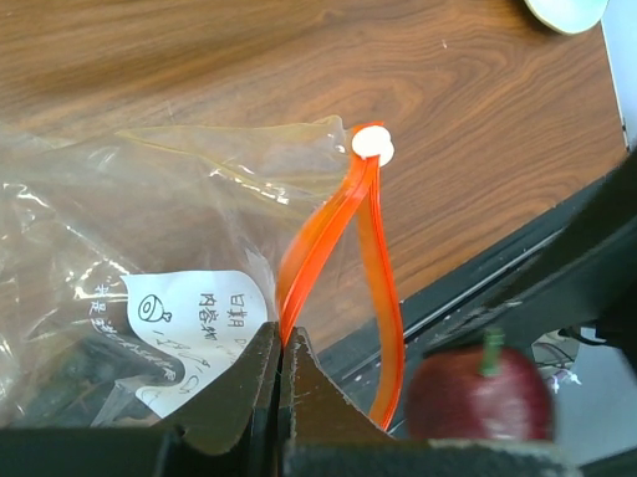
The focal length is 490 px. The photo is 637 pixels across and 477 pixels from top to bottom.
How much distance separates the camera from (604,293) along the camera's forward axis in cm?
18.3

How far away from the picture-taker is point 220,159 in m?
0.353

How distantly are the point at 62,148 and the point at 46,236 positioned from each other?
0.056 meters

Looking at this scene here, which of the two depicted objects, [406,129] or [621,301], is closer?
[621,301]

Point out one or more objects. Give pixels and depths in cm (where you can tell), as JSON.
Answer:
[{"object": "open bag", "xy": [30, 225], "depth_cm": 29.0}, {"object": "zipper", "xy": [376, 244]}]

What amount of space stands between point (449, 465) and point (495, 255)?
0.507 metres

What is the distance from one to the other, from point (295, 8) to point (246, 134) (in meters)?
0.113

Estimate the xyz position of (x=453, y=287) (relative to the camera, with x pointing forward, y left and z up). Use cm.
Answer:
(47.7, -13.2, -4.9)

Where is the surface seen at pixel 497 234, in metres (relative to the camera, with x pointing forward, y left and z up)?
(0.510, -0.187, 0.004)

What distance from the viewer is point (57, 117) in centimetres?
29.9

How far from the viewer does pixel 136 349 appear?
315mm

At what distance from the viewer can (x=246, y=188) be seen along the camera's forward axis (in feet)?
1.183

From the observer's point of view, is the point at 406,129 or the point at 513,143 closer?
the point at 406,129

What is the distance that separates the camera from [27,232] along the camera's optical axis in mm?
289

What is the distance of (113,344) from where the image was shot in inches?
12.20

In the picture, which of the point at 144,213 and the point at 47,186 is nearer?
the point at 47,186

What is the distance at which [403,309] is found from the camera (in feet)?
1.458

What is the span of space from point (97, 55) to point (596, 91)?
0.571m
